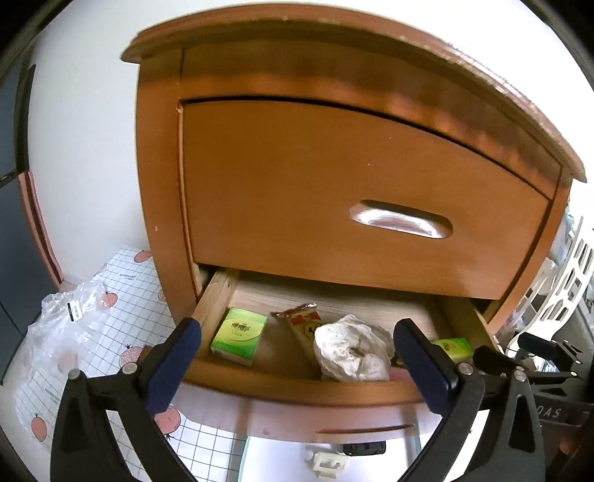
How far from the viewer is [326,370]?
0.546 feet

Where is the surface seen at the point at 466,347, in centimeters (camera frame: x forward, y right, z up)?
(21.0, 21.5, -11.8)

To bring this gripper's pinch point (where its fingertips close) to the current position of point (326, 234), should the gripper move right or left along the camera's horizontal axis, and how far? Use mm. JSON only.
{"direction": "right", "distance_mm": 26}

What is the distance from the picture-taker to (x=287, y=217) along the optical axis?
7.09 inches

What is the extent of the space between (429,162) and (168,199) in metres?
0.215

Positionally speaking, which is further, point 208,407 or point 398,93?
point 208,407

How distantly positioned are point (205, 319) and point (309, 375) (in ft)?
0.408

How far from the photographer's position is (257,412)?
0.135 metres

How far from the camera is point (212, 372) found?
0.132 m

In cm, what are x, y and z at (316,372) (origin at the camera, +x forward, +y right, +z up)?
(22.3, 2.2, -12.8)

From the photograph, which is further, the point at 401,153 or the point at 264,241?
the point at 264,241

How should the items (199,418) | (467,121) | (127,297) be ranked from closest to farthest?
(467,121) → (199,418) → (127,297)

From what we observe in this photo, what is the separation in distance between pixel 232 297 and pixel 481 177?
1.076 ft

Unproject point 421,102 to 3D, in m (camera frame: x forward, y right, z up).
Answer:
(0.116, 0.088, 0.107)

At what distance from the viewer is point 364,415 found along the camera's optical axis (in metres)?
0.127

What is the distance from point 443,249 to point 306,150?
0.152 metres

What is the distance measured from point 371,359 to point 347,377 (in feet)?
0.089

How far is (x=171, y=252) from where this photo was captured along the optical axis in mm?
201

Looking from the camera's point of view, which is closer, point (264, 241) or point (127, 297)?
point (264, 241)

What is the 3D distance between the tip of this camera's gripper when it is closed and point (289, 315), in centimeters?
15.4

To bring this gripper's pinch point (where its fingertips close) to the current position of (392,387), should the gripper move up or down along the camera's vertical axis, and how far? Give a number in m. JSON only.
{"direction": "down", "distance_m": 0.059}

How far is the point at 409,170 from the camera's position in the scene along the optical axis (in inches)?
5.84

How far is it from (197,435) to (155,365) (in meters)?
0.347

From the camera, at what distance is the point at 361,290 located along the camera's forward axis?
0.353 metres

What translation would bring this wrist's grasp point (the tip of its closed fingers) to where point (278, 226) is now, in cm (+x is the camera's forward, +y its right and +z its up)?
(5.5, -1.4, 5.8)

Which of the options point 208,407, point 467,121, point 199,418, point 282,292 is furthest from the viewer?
point 282,292

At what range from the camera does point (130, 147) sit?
0.485 m
